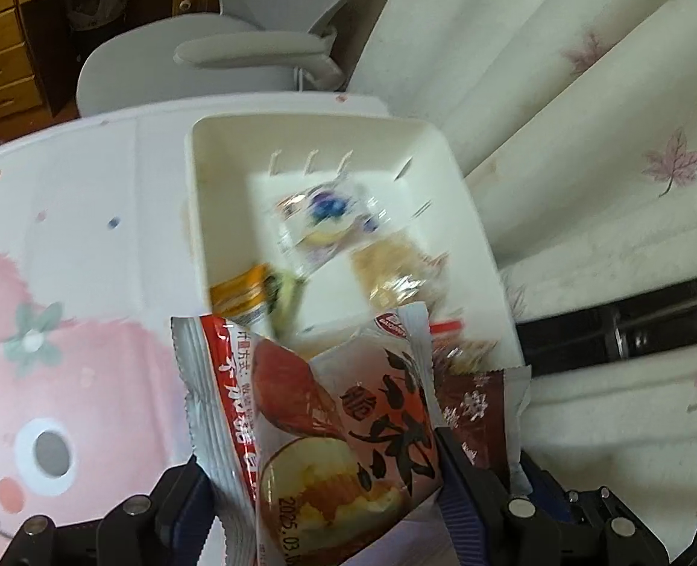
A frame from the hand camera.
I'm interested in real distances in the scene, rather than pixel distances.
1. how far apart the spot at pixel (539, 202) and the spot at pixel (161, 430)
The direct distance between the spot at pixel (539, 202) and the spot at pixel (161, 430) works out to 39.3cm.
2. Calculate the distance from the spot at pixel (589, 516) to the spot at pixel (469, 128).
In the real scene, the spot at pixel (589, 516) and the spot at pixel (469, 128) are separated by 37.8cm, point to point.
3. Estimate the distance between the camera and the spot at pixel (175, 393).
The z-distance from the camera to the spot at pixel (175, 393) is 27.7cm.
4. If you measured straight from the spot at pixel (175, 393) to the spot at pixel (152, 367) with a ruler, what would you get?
In the real scene, the spot at pixel (175, 393) and the spot at pixel (152, 367) are separated by 3.1cm, point to point.
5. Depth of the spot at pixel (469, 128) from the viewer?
Along the camera's viewing axis, the spot at pixel (469, 128) is 37.7cm out.
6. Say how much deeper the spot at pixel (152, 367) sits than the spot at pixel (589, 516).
The depth of the spot at pixel (152, 367) exceeds that of the spot at pixel (589, 516) by 13.7cm.
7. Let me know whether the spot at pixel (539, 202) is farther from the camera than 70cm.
Nope
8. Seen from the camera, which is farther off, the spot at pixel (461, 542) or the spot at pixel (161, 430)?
For the spot at pixel (461, 542) versus the spot at pixel (161, 430), the deeper object is the spot at pixel (161, 430).
